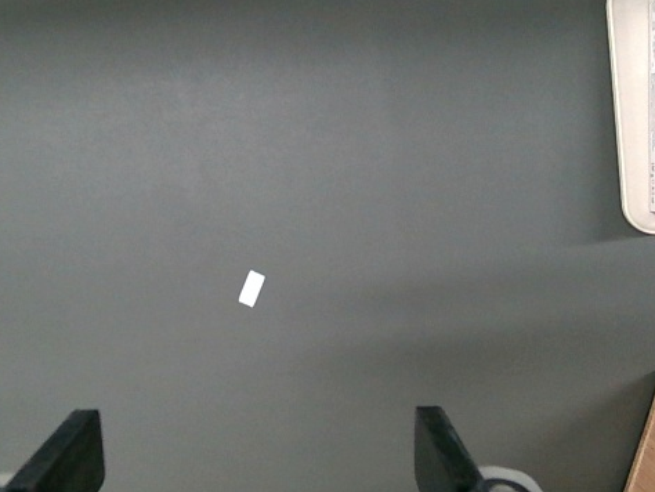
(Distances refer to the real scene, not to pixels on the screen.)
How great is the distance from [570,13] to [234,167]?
37.2 centimetres

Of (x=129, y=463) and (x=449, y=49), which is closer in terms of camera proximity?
(x=449, y=49)

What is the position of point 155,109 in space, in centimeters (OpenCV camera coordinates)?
(-18.1, -14.3, 55.0)

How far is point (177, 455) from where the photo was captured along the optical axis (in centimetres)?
60.0

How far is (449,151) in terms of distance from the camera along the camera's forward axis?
0.560m

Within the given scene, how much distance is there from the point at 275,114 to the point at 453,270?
0.249 meters

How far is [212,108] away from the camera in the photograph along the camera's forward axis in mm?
551

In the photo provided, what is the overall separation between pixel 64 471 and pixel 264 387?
19.16 inches

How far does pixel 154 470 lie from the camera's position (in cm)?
60.3

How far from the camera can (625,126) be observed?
0.554 m

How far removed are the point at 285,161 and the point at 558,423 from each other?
41.2 centimetres

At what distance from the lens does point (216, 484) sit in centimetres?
60.7

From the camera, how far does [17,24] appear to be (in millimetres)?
532

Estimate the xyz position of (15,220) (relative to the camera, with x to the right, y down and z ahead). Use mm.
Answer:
(-338, -28, 559)

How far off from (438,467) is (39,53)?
1.926 ft

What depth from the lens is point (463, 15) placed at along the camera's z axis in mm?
543

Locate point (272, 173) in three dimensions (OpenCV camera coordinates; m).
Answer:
(-0.058, -0.076, 0.560)

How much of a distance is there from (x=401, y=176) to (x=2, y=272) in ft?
1.462

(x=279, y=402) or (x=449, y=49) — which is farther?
(x=279, y=402)

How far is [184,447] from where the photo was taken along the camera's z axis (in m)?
0.599
